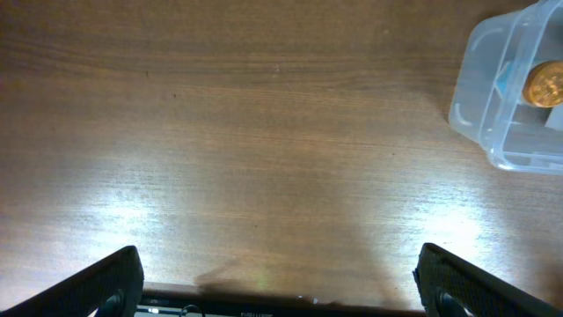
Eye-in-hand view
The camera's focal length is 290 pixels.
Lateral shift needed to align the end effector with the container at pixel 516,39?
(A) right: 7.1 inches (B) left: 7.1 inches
(A) right: 7.1 inches
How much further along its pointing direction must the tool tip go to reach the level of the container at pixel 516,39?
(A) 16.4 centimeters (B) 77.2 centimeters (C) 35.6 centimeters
(A) 16.4 centimeters
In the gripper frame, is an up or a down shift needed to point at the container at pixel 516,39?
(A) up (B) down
(A) up
